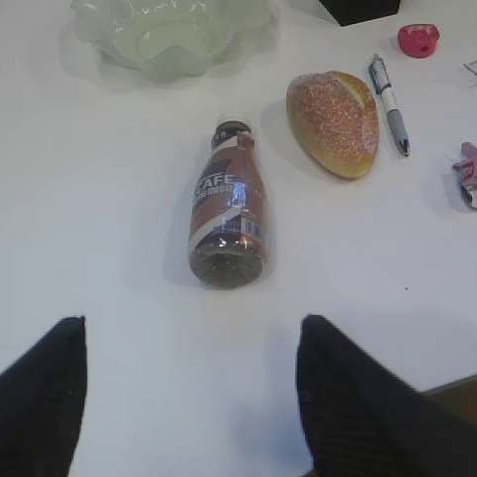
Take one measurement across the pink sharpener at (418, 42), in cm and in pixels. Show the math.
True span ≈ 3.7 cm
Edge pixels: (418, 24), (418, 57)
Span in the image = 57 − 24 = 33 px
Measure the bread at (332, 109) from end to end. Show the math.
True span ≈ 9.1 cm
Edge pixels: (327, 73), (341, 176)
Span in the image = √((341 − 327)² + (176 − 73)²) = 104 px
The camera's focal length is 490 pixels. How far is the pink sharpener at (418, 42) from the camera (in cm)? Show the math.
Distance from the camera = focal length × true span / span in the image = 490 × 3.7 / 33 = 54.9 cm
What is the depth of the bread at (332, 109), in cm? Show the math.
Distance from the camera = focal length × true span / span in the image = 490 × 9.1 / 104 = 42.9 cm
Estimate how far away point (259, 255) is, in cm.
33.9
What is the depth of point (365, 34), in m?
0.559
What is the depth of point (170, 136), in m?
0.483
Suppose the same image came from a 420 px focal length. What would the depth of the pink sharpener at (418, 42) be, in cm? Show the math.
Distance from the camera = focal length × true span / span in the image = 420 × 3.7 / 33 = 47.1 cm
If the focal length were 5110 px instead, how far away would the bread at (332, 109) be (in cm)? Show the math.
Distance from the camera = focal length × true span / span in the image = 5110 × 9.1 / 104 = 447.1 cm
